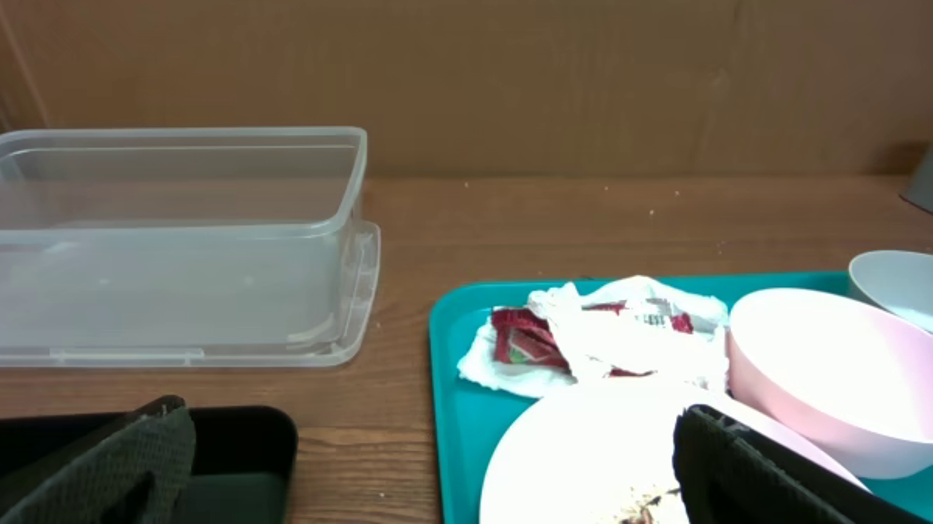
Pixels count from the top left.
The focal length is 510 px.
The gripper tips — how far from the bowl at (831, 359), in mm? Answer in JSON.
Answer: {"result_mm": 342}
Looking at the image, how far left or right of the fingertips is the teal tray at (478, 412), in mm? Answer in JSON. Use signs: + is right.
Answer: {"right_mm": 25}
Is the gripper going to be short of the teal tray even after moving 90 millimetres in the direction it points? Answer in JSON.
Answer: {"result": true}
